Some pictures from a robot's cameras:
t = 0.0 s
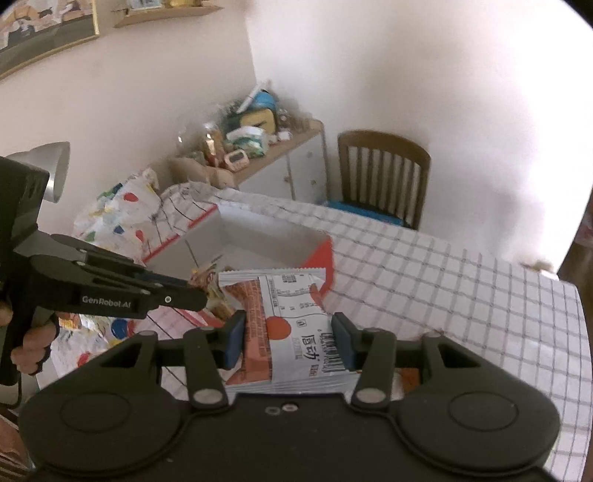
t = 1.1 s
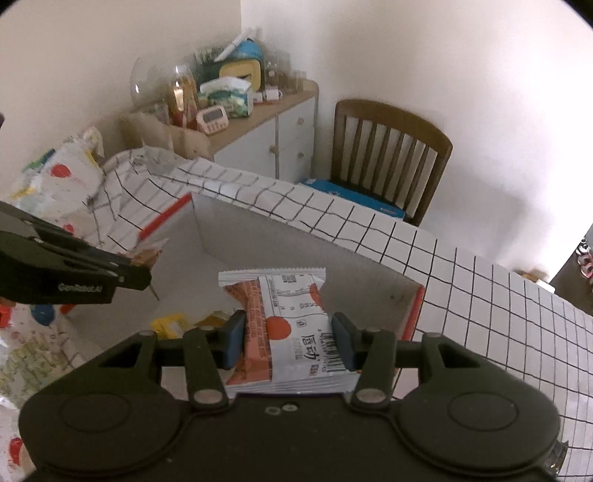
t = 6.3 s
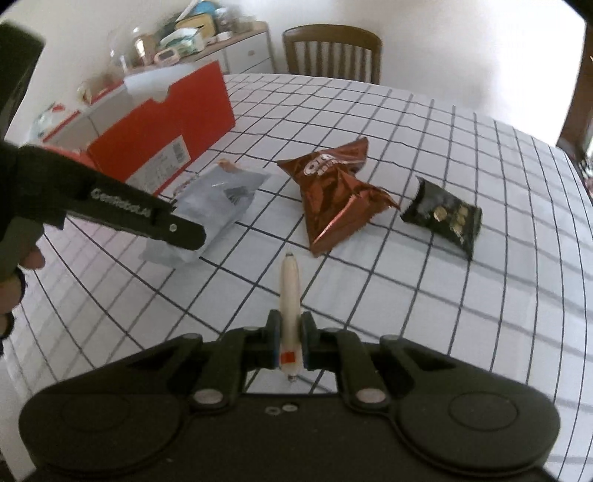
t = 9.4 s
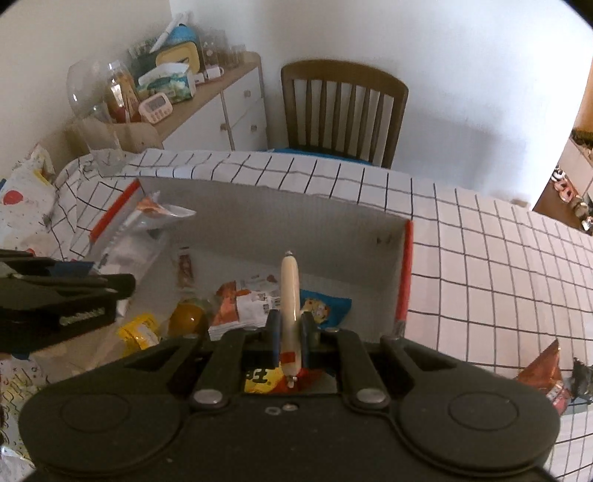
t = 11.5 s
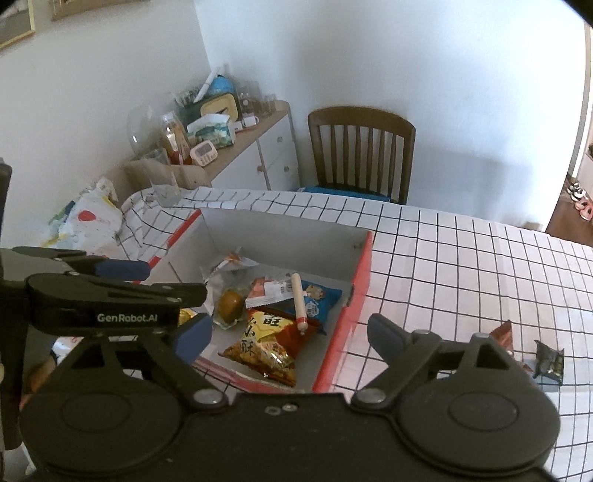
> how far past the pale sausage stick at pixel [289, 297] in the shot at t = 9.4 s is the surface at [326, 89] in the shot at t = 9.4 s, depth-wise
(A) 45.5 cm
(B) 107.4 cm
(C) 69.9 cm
C
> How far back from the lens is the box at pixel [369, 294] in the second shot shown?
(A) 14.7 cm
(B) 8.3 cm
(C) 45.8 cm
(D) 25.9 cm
D
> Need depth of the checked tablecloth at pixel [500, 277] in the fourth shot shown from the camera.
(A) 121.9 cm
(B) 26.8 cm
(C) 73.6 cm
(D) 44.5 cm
B
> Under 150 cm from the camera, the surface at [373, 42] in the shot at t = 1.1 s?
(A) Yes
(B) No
A
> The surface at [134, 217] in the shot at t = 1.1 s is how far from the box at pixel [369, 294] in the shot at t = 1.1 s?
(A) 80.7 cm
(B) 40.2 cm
B
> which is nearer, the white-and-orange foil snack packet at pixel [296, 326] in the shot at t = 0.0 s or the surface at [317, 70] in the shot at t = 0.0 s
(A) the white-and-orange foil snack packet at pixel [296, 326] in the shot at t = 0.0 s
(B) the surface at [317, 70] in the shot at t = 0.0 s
A
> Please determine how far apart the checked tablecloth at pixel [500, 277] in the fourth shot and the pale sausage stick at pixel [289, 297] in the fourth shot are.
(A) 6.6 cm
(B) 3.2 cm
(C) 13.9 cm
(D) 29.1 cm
D
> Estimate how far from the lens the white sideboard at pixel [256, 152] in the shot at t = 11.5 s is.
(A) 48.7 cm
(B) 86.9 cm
B
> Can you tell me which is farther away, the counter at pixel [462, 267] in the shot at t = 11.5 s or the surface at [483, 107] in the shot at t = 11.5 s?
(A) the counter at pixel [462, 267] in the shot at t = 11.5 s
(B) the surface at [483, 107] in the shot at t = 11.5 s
B
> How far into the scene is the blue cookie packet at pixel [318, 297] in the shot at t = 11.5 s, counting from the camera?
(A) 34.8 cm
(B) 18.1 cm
A
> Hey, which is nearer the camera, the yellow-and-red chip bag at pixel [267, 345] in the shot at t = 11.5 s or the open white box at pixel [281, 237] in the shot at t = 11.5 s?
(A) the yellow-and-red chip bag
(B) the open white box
A
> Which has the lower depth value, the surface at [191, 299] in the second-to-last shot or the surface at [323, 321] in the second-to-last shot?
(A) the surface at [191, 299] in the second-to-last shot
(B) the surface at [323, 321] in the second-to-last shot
B
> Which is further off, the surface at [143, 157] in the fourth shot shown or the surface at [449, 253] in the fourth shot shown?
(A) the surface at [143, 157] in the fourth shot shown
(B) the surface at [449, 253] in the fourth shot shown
A
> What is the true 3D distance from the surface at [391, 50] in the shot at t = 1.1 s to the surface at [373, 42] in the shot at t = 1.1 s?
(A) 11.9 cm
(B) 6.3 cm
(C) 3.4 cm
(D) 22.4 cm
B
